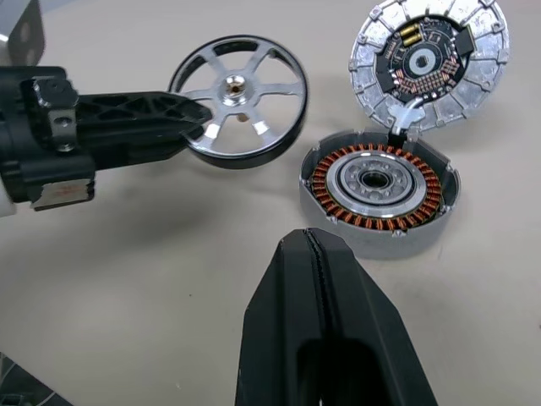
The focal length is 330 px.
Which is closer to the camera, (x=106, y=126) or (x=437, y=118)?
(x=106, y=126)

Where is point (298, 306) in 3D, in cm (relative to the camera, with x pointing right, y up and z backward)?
(0.6, -2.0, -6.3)

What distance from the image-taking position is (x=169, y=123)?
170mm

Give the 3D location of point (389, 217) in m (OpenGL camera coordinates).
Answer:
(0.068, -0.008, -0.183)

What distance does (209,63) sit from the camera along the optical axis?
192 millimetres

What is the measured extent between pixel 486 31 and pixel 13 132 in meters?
0.246

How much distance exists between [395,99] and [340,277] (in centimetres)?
18.7

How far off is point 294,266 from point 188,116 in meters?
0.127

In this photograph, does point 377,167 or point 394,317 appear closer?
point 394,317

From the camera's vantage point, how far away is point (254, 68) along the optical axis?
7.56 inches

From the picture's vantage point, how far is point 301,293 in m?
0.066

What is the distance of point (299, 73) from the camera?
193 mm

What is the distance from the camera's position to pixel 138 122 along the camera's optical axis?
0.161m

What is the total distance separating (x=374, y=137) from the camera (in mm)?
228

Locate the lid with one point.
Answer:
(429, 63)

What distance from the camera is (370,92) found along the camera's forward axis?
22.6 cm

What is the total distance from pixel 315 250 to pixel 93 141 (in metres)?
0.122

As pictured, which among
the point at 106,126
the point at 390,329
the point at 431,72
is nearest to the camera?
the point at 390,329
